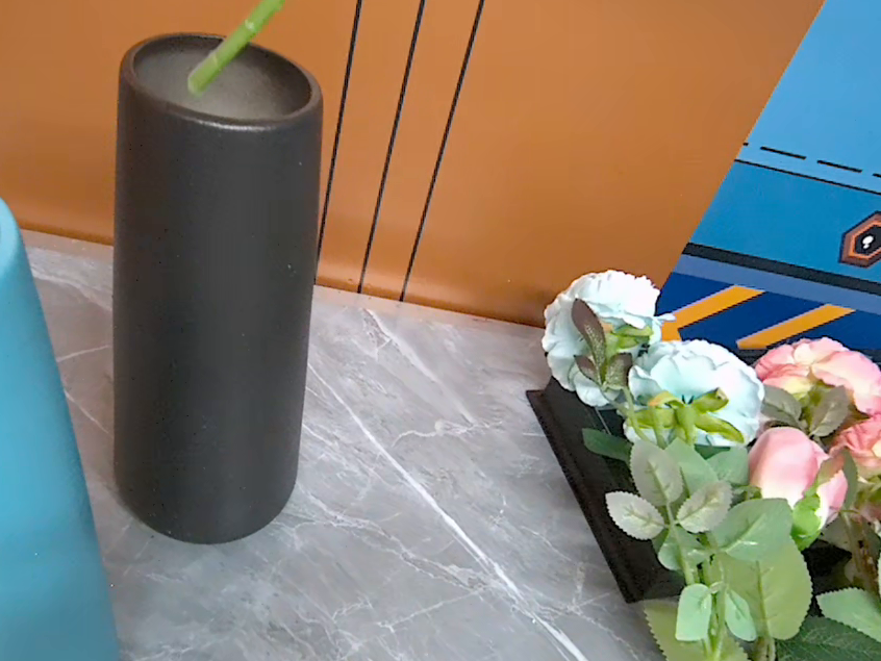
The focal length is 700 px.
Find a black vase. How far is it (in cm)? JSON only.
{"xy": [218, 153], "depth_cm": 23.1}
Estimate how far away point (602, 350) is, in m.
0.404
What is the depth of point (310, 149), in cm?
25.4
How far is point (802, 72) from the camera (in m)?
0.451
